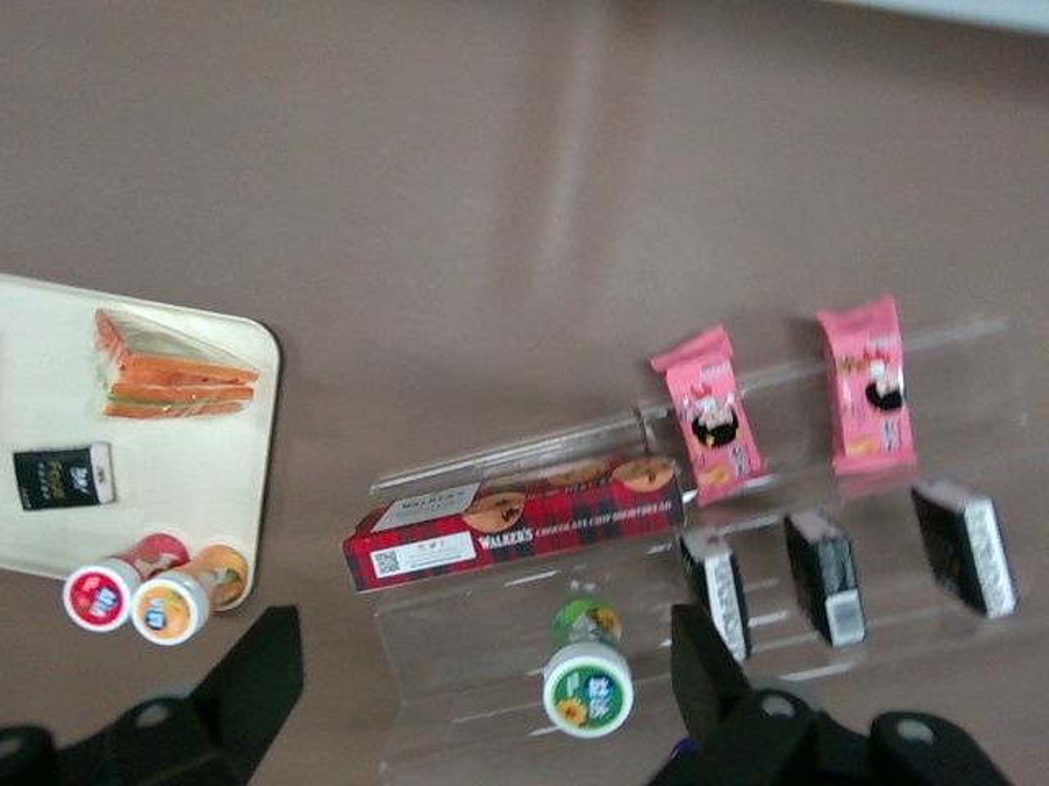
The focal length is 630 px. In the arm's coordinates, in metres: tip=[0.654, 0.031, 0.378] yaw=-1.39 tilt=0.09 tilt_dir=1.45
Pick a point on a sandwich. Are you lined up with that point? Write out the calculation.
Sandwich: pixel (171, 372)
Spot straight below the gripper: (560, 409)
Gap right in the image ≈ -0.296 m
Gap up in the image ≈ 0.042 m
Image right, in the arm's axes = (cos(yaw), sin(yaw)) = (cos(-1.39), sin(-1.39)) = (0.180, -0.984)
Image up, in the arm's axes = (-sin(yaw), cos(yaw)) = (0.984, 0.180)
Move = gap right · image right + gap up · image up = -0.296 · (0.180, -0.984) + 0.042 · (0.984, 0.180) = (-0.012, 0.299) m
New position = tip + move = (0.654, 0.031) + (-0.012, 0.299) = (0.642, 0.330) m
Length of the move = √((-0.012)² + 0.299²) = 0.299 m
Lined up (within 0.02 m)? 0.299 ≥ 0.02, so no
